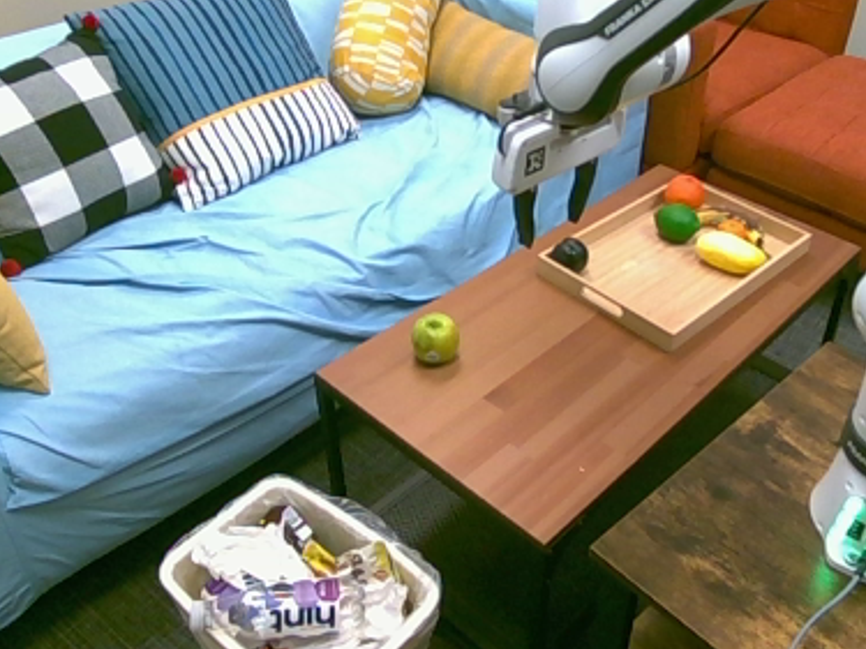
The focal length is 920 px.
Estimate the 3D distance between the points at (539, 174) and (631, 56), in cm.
25.3
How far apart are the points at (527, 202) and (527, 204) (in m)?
0.004
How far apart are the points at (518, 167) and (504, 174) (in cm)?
1.9
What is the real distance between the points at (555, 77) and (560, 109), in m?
0.034
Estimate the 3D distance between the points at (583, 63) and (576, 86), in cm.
2.3
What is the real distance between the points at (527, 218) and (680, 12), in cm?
37.3
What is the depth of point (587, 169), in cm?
115.4
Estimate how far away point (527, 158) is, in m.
1.044
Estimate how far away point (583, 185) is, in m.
1.166
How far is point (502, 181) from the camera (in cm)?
105.5
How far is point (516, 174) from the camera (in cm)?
104.2
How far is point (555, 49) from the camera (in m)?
0.893
